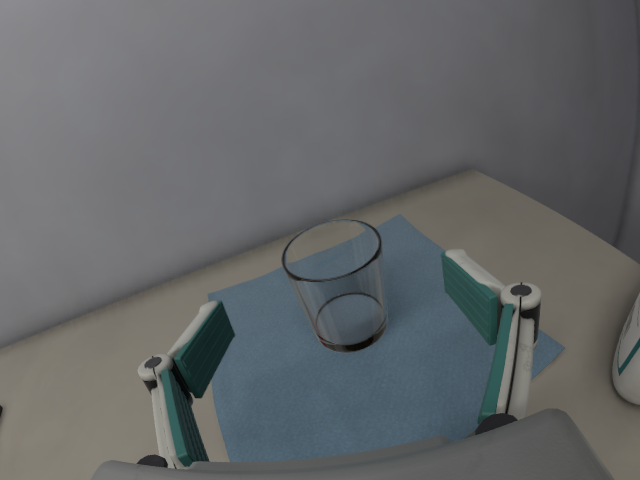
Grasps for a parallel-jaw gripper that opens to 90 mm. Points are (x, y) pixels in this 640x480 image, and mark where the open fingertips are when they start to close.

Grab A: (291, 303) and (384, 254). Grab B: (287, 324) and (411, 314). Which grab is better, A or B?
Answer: A

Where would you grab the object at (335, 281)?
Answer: [[286, 289], [390, 261]]

